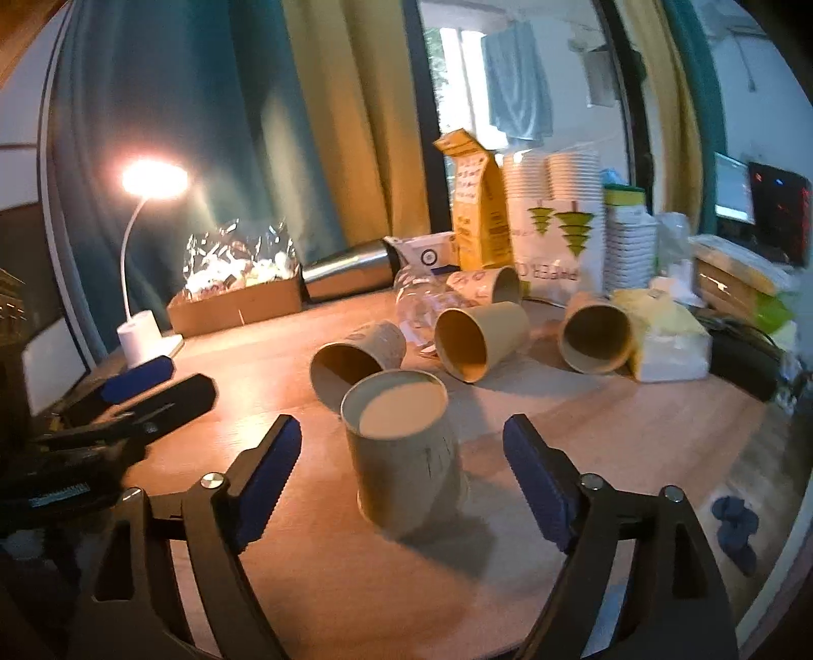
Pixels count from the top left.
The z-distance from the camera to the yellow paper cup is 13 cm.
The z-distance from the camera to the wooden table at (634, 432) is 19 cm.
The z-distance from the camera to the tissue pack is 21 cm.
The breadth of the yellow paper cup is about 5 cm.
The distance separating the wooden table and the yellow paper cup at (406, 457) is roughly 19 cm.
